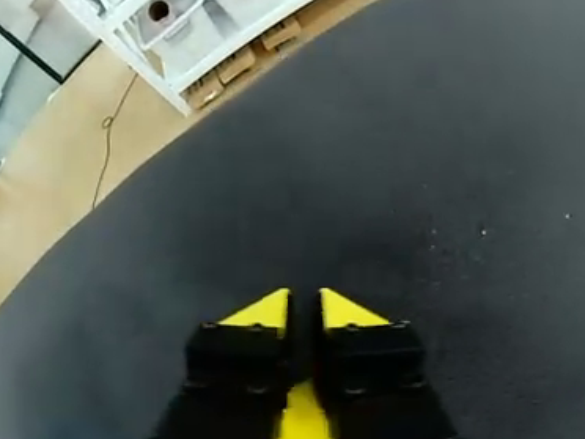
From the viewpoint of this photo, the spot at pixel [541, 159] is 9.9 centimetres away.
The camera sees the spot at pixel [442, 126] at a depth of 12.0 centimetres.
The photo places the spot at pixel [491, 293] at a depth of 9.6 centimetres.
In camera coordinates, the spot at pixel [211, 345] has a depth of 8.2 centimetres.
